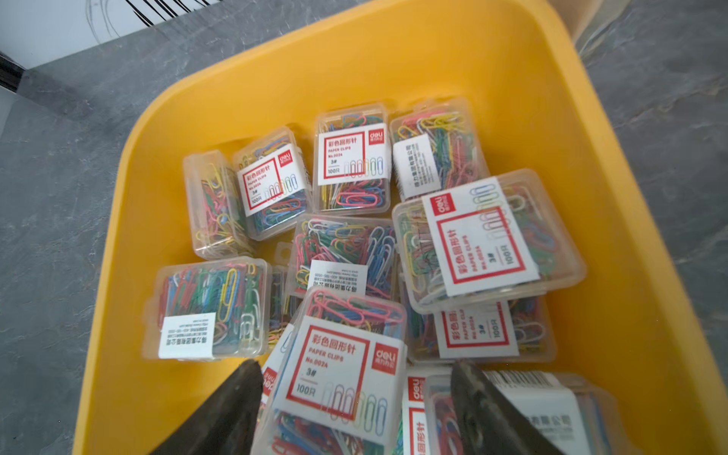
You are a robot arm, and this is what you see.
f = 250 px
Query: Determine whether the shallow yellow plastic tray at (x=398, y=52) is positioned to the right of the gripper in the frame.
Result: Yes
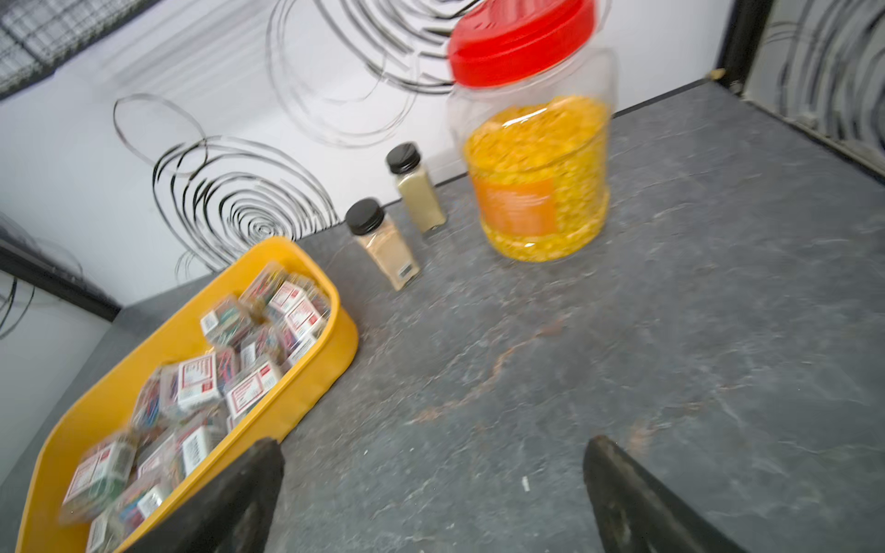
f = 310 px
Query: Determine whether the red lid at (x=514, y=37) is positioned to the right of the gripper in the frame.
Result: Yes
